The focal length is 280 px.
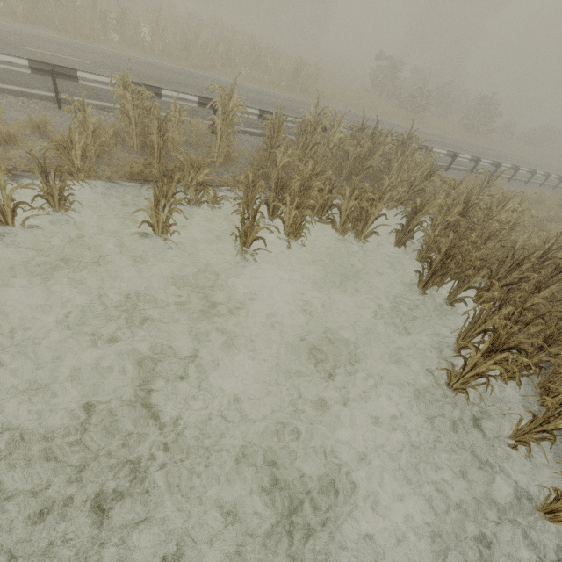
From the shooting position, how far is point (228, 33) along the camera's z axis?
2288 cm

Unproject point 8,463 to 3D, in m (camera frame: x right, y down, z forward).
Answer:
(-2.94, 1.96, 3.03)

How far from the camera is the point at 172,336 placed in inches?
181

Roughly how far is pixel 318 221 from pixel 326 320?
3313 mm

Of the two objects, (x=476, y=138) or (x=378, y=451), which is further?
(x=476, y=138)

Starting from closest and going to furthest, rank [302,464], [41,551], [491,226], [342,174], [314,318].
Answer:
[41,551], [302,464], [314,318], [491,226], [342,174]

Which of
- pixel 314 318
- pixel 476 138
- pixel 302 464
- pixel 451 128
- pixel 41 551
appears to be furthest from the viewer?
pixel 476 138

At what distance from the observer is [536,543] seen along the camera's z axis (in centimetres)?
360

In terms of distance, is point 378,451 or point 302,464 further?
point 378,451

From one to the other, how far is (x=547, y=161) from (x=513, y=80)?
1181 inches

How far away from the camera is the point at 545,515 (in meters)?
3.68

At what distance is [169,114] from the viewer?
571 cm

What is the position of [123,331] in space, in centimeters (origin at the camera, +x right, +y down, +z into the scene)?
(-249, 80, 443)

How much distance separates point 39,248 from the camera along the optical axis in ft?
16.8

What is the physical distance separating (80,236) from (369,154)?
26.4 feet

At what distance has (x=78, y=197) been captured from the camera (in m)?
5.96

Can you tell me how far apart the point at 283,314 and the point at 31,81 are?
9487mm

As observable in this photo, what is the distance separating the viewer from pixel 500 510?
379cm

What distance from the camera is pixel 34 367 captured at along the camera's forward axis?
374cm

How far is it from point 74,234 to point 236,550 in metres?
5.84

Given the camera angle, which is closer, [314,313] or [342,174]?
[314,313]
